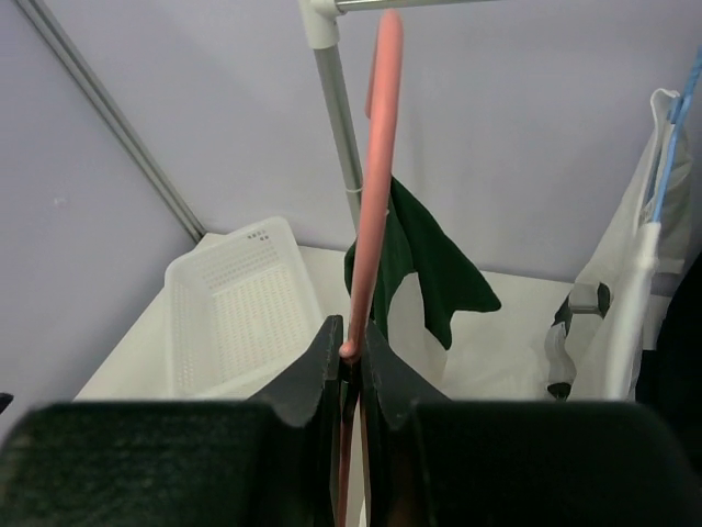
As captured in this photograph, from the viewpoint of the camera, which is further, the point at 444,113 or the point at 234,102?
the point at 234,102

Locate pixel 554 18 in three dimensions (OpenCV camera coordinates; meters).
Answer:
(0.207, -0.260, 0.441)

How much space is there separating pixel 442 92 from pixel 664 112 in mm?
251

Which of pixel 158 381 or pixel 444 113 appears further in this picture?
pixel 158 381

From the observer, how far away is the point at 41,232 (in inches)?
30.63

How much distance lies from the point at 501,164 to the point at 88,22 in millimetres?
697

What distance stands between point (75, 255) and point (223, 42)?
519mm

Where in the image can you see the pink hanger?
(376, 165)

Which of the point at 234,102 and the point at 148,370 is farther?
the point at 148,370

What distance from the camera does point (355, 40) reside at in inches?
21.35

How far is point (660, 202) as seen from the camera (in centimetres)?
24.9

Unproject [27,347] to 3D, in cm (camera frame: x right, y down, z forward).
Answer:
(-60.8, 14.7, 78.8)

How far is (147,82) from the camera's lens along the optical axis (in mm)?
750

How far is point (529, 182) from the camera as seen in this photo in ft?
1.994

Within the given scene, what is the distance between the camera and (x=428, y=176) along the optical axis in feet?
2.199

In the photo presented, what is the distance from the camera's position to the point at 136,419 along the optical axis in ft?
0.108

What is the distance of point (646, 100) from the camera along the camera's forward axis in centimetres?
46.7

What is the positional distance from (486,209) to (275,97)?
1.221 feet
